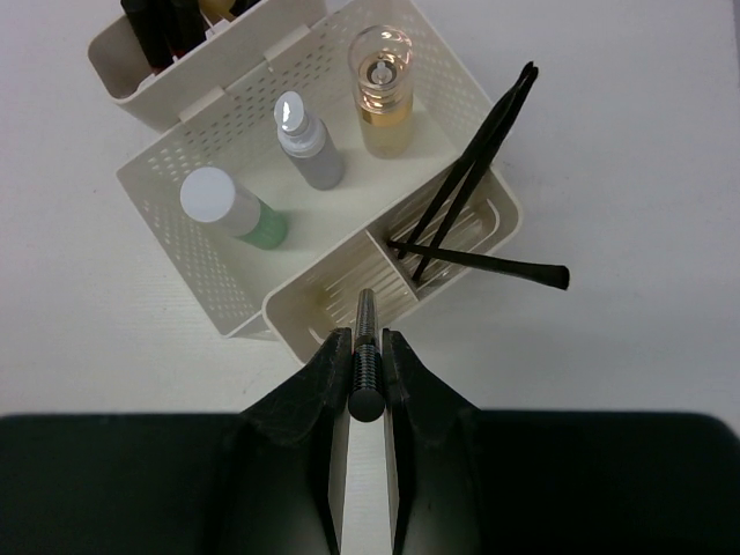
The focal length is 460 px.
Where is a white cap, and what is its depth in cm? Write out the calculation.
Position in the image: (212, 199)
Opposite edges: (212, 223), (230, 177)
Span in pixels = sqrt((230 - 212)^2 + (223 - 177)^2) = 49 px
Actual span ≈ 2.6 cm
Depth = focal length * actual span / span in pixels = 460 * 2.6 / 49 = 24.4 cm
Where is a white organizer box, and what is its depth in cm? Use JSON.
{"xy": [294, 291], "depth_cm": 22.8}
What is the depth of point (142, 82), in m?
0.262
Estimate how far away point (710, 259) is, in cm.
33.2
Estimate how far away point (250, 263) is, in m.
0.350
